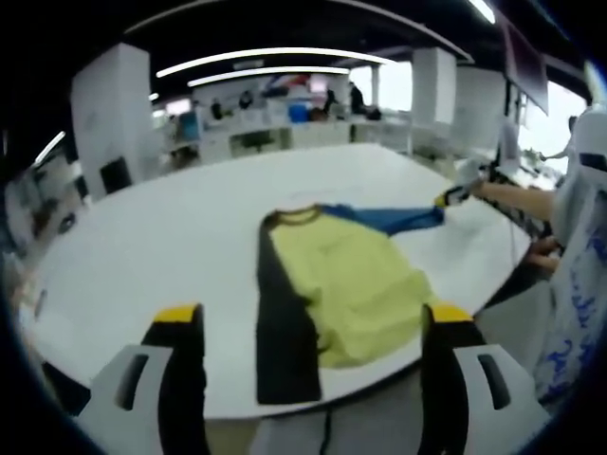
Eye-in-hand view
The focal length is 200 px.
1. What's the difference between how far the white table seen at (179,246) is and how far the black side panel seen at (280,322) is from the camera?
17.0 centimeters
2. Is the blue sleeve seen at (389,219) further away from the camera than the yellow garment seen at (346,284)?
yes
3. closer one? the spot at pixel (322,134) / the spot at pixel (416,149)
the spot at pixel (322,134)
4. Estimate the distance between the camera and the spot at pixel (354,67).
599.2 centimeters
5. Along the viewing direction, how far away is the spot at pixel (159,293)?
32.8 centimeters
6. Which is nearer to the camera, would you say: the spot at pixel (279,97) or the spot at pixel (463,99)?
the spot at pixel (463,99)
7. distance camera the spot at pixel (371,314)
30.3 centimeters
